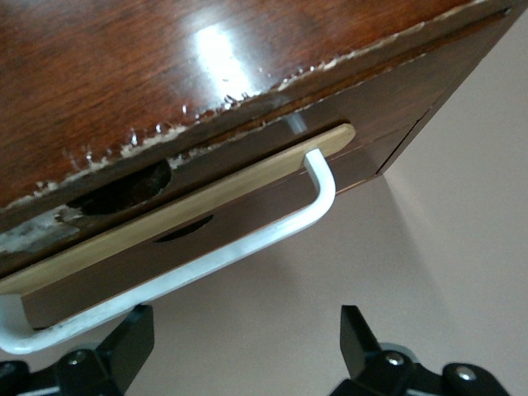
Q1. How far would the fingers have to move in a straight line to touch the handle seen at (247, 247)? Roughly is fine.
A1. 5 cm.

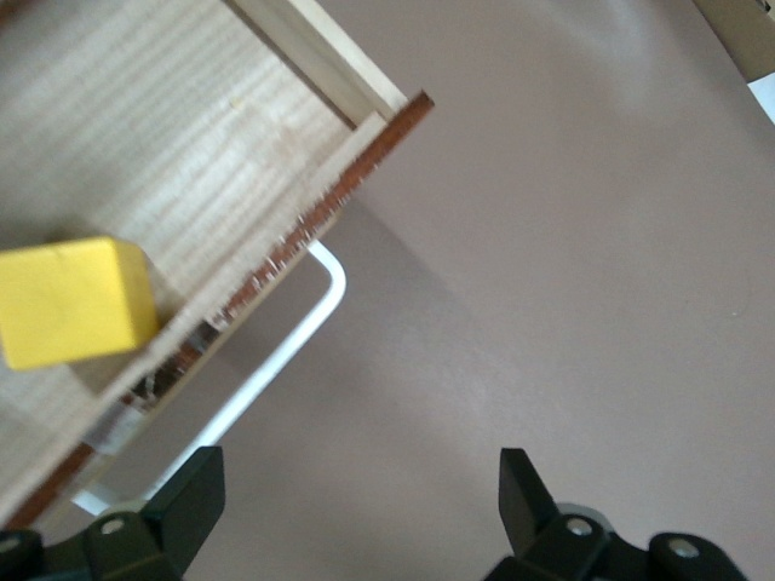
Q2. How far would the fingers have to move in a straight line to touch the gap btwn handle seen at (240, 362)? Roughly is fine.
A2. 24 cm.

